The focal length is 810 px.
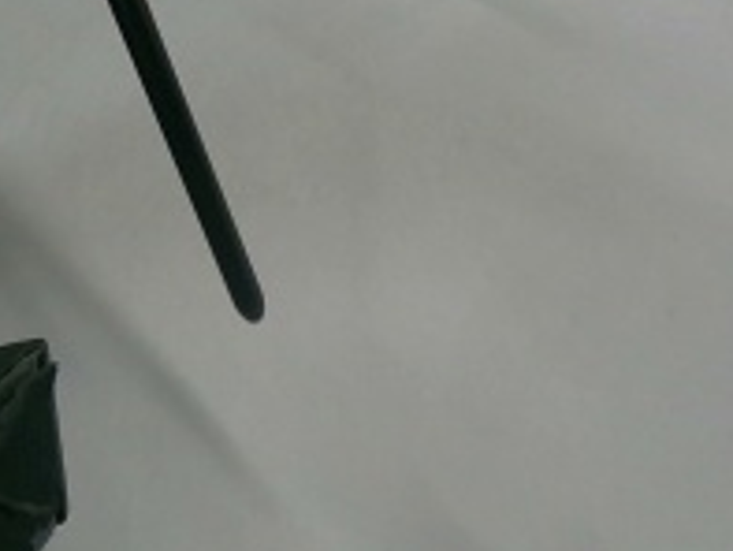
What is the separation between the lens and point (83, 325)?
0.24 m

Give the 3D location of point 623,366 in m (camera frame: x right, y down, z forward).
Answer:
(0.064, 0.023, 0.200)

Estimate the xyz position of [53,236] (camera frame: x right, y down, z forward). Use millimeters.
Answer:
(-103, -13, 266)

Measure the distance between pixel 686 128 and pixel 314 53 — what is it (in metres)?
0.13

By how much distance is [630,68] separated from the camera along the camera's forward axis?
0.881 feet

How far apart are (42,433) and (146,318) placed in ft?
0.52

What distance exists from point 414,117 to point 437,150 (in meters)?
0.02

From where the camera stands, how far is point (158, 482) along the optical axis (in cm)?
20.1

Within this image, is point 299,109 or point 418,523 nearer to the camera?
point 418,523

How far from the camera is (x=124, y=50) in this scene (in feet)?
1.07

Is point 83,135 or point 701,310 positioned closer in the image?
point 701,310

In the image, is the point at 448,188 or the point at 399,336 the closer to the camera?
the point at 399,336

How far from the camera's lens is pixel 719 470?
17.9 cm

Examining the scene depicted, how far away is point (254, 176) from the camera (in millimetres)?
268

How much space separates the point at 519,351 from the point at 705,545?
0.208 feet

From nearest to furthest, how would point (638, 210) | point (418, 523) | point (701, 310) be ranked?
1. point (418, 523)
2. point (701, 310)
3. point (638, 210)

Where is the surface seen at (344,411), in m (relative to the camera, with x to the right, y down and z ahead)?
(-0.006, 0.035, 0.206)

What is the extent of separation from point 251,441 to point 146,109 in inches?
5.86

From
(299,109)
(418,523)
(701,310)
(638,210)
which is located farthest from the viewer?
(299,109)

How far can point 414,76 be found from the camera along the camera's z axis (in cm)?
28.6

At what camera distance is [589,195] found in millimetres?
237

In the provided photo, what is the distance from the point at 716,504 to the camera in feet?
0.57

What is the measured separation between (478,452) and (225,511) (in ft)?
0.21
